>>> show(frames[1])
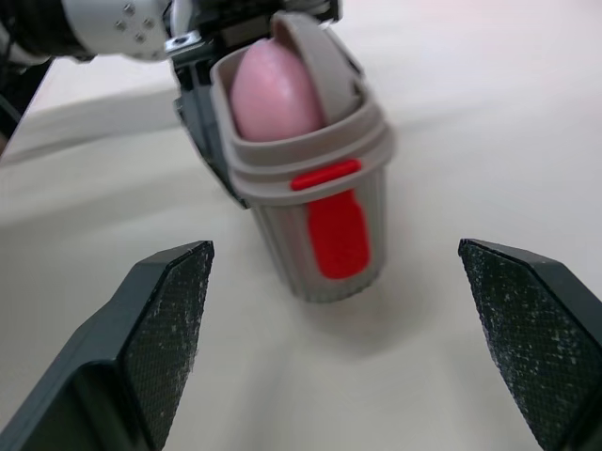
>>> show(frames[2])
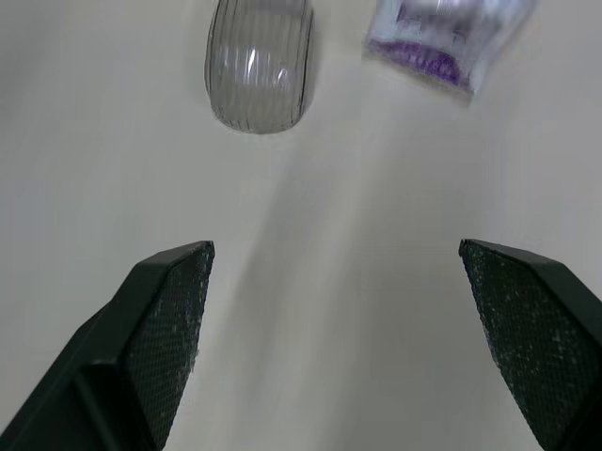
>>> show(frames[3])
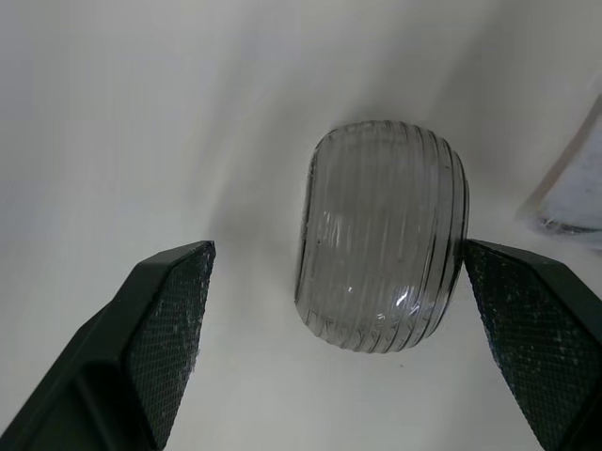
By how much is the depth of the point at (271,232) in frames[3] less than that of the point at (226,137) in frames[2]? 0.068 metres
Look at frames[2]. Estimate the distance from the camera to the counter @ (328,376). Approximately 0.149 metres
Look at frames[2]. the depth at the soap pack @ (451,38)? Approximately 0.175 metres
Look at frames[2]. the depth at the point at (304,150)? Approximately 0.181 metres
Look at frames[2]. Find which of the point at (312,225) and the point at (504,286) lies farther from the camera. The point at (312,225)
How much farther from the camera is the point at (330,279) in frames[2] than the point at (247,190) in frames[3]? 0.051 metres
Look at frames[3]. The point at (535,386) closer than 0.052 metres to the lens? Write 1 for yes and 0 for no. 0
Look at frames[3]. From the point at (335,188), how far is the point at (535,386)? Approximately 0.058 metres
